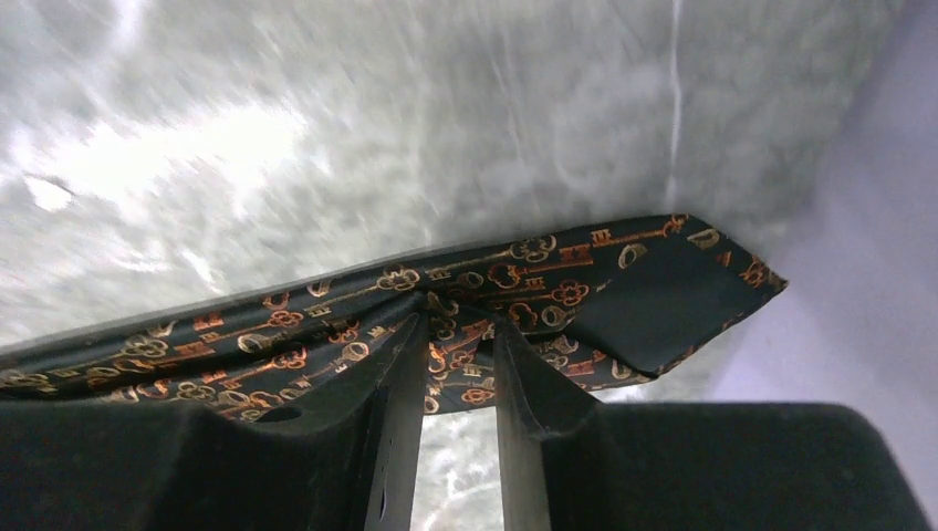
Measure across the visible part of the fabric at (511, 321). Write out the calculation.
True size ≈ 23.9 cm
Endpoints: (47, 399), (779, 277)
Apparent size = sqrt((779 - 47)^2 + (399 - 277)^2) = 742 px
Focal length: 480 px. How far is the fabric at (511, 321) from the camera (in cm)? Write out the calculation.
Distance = focal length * true size / apparent size = 480 * 23.9 / 742 = 15.5 cm
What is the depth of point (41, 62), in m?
0.10
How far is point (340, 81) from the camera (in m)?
0.10
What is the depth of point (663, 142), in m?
0.12
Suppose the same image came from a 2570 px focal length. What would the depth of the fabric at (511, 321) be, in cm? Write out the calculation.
Distance = focal length * true size / apparent size = 2570 * 23.9 / 742 = 82.8 cm
